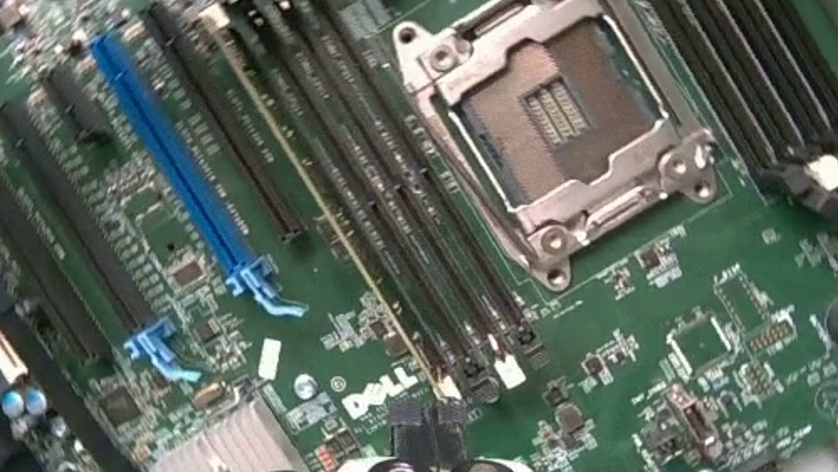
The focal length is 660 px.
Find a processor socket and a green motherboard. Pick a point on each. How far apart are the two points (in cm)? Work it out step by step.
Processor socket: at (556, 110), depth: about 21.8 cm
Green motherboard: at (686, 360), depth: about 22.3 cm
Offset in the image plane: about 9.5 cm
Depth offset = 22.3 - 21.8 = 0.5 cm
Distance = sqrt(offset in the image plane^2 + depth offset^2) = sqrt(9.5^2 + 0.5^2) = 9.5 cm
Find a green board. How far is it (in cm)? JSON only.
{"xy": [706, 298], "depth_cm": 22.1}
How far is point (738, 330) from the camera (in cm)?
22.1
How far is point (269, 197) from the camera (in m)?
0.216
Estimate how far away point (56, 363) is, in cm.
22.5
